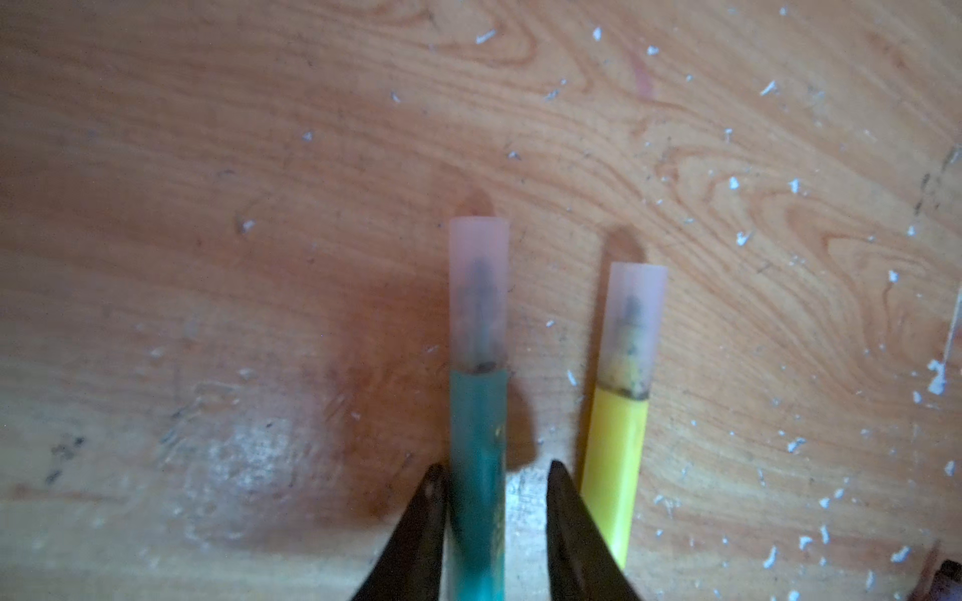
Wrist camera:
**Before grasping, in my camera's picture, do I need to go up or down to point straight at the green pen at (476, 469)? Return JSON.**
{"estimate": "up"}

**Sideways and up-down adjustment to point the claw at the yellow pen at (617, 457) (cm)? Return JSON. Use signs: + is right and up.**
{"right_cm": 3.7, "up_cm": 0.4}

